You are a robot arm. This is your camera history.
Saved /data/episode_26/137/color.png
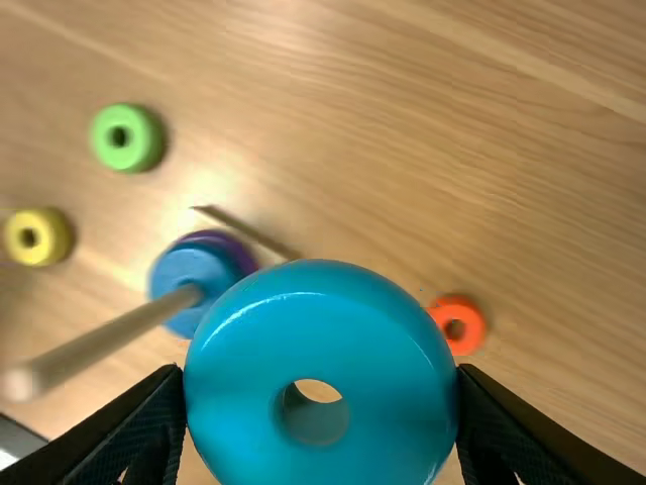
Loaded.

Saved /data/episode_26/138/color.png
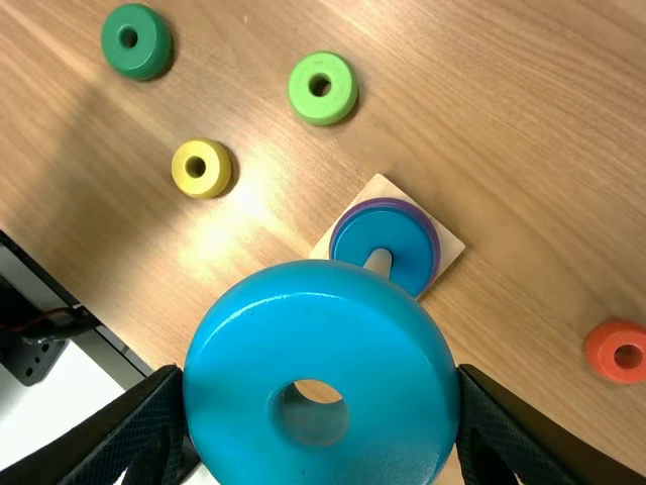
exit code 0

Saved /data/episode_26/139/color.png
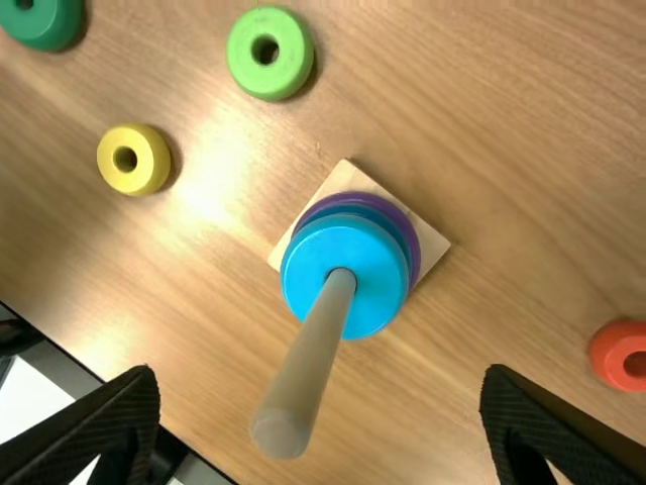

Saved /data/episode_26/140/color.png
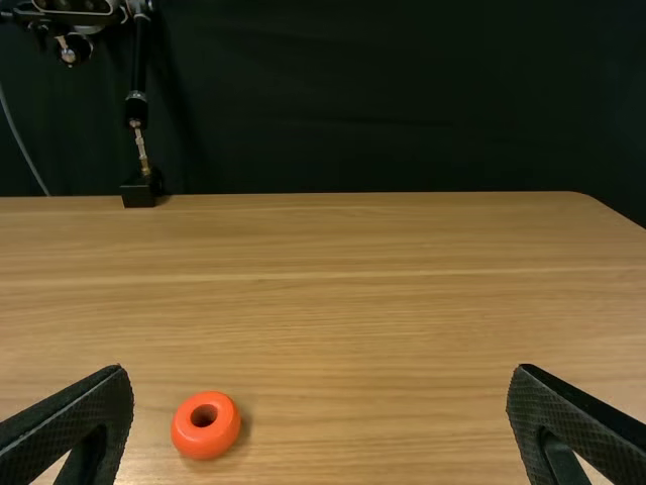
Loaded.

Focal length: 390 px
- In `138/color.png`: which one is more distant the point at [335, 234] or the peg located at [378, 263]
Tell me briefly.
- The point at [335, 234], by depth.
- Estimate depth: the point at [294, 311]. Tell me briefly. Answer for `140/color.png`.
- Depth: 372 mm.
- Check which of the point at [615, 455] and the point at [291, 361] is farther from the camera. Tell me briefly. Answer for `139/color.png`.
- The point at [291, 361] lies farther out.
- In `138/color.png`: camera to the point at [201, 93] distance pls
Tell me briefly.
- It's roughly 328 mm from the lens.
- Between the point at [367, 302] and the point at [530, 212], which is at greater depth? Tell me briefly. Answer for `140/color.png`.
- The point at [530, 212] sits farther back.
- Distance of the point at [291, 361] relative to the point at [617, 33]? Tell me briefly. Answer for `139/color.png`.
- It comes to 246 mm.
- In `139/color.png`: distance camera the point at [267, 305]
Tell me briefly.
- About 284 mm from the camera.
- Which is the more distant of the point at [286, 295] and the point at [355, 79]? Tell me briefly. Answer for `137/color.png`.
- The farther one is the point at [355, 79].
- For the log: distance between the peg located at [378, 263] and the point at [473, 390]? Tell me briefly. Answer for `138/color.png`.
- They're about 150 mm apart.
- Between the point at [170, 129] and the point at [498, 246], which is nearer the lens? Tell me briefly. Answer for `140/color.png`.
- Pretty sure it's the point at [498, 246].
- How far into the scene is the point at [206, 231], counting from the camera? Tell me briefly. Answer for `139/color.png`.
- It's 281 mm away.
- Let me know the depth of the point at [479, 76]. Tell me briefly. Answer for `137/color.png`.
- Roughly 270 mm.
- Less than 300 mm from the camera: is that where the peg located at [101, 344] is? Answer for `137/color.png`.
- Yep
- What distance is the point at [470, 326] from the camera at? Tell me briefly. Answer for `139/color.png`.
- Roughly 261 mm from the viewpoint.
